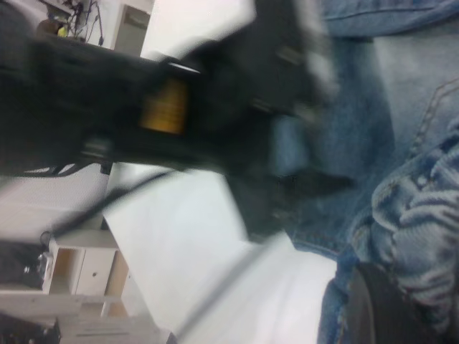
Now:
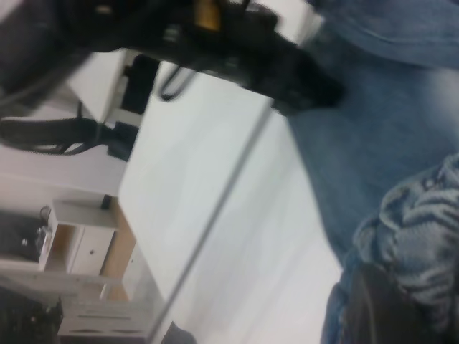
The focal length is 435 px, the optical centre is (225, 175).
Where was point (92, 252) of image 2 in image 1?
[94, 274]
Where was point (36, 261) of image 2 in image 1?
[40, 288]
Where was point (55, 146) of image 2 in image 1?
[47, 170]
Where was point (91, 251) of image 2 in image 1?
[94, 273]
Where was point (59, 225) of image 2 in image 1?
[60, 249]
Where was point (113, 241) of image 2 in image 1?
[115, 261]
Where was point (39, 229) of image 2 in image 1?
[40, 256]
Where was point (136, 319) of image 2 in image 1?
[136, 333]
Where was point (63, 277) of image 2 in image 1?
[62, 299]
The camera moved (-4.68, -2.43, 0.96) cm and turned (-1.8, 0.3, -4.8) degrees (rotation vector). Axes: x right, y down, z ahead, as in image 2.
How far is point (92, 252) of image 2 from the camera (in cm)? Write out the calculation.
Same point in image 1: (94, 274)
Lens distortion: small
Without the rotation = (94, 274) rotated by (1.8, -0.3, 4.8) degrees = (85, 249)
Disparity in x = 85 - 92 = -7 px, too small to triangulate
Estimated depth ≈ 336.0 cm
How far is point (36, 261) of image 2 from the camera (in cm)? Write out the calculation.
Same point in image 1: (40, 288)
Lens distortion: small
Without the rotation = (40, 288) rotated by (1.8, -0.3, 4.8) degrees = (30, 258)
Disparity in x = 30 - 36 = -6 px, too small to triangulate
Estimated depth ≈ 334.5 cm
